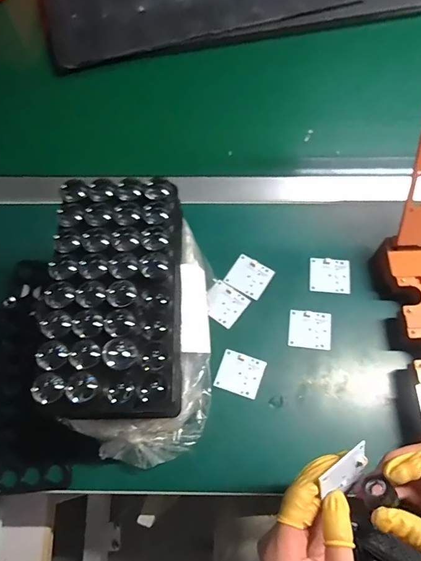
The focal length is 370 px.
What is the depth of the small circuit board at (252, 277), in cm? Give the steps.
Opposite edges: (232, 265), (266, 287)
Physical span ~ 5.0 cm
Span in the image = sqrt((266 - 232)**2 + (287 - 265)**2) = 40 px
Distance from the camera = focal length * physical span / span in the image = 370 * 5.0 / 40 = 46.2 cm
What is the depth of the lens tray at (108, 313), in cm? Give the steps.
Opposite edges: (108, 178), (106, 419)
Physical span ~ 19.9 cm
Span in the image = sqrt((108 - 106)**2 + (419 - 178)**2) = 241 px
Distance from the camera = focal length * physical span / span in the image = 370 * 19.9 / 241 = 30.6 cm
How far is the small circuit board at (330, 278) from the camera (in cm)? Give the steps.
Opposite edges: (309, 276), (350, 276)
Physical span ~ 5.1 cm
Span in the image = 350 - 309 = 41 px
Distance from the camera = focal length * physical span / span in the image = 370 * 5.1 / 41 = 46.0 cm
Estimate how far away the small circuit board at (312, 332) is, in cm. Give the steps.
Opposite edges: (288, 330), (331, 330)
Physical span ~ 5.0 cm
Span in the image = 331 - 288 = 43 px
Distance from the camera = focal length * physical span / span in the image = 370 * 5.0 / 43 = 43.0 cm
